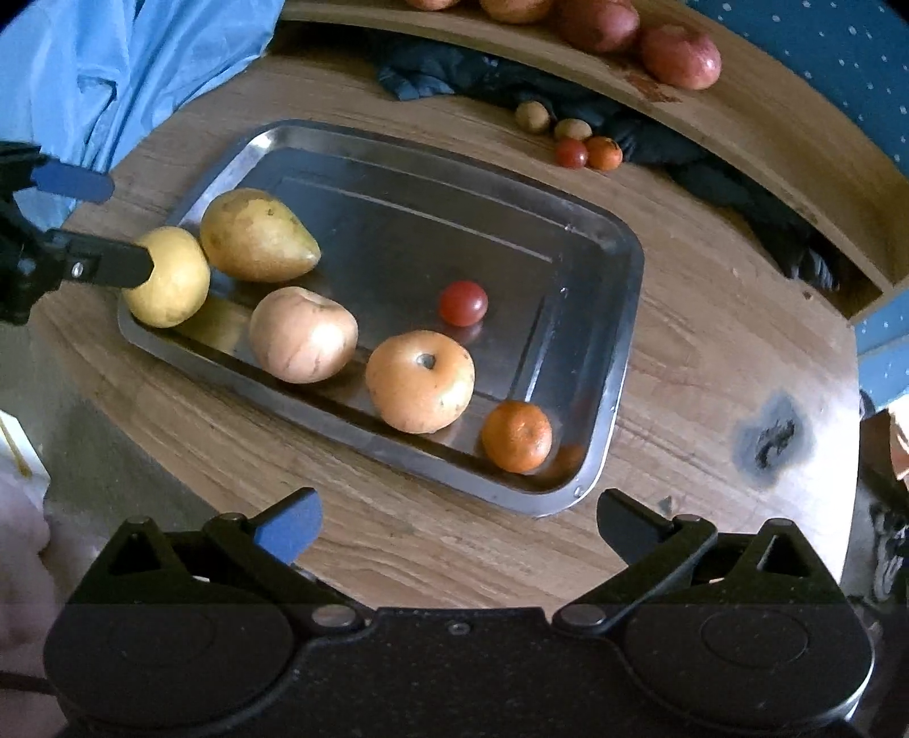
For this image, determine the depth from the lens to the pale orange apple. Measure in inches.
7 inches or so.

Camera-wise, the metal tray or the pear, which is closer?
That's the pear.

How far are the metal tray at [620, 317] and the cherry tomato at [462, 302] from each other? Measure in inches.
I'd say 4 inches.

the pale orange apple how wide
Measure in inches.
Roughly 2 inches.

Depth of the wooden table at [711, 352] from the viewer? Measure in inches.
The camera is 10 inches from the wooden table.

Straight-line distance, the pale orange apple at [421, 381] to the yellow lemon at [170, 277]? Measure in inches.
Just about 6 inches.

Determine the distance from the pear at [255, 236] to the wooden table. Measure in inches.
Straight line: 11 inches.

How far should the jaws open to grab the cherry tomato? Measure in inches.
Best guess: 1 inch.

